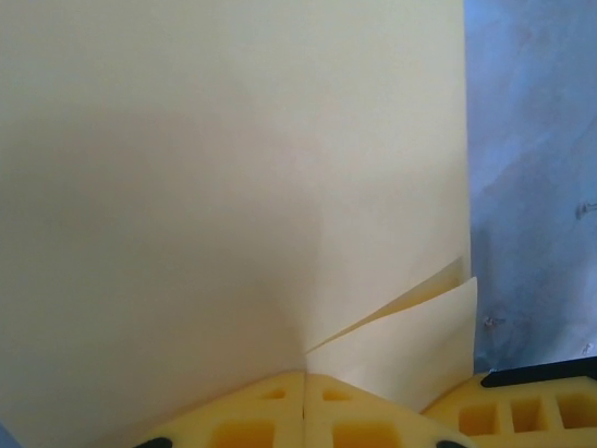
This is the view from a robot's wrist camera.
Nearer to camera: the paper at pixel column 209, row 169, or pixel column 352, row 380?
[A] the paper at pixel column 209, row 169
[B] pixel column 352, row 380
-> A
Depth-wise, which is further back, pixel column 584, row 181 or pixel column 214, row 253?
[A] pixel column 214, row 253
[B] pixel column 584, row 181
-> B
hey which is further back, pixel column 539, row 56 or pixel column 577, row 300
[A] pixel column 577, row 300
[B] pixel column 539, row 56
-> A
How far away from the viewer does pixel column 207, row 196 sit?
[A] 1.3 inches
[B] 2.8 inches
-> B
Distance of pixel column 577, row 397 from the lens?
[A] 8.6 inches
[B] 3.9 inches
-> B
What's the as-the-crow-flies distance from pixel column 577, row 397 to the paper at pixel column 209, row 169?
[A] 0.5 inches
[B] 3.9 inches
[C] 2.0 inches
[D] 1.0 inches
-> B
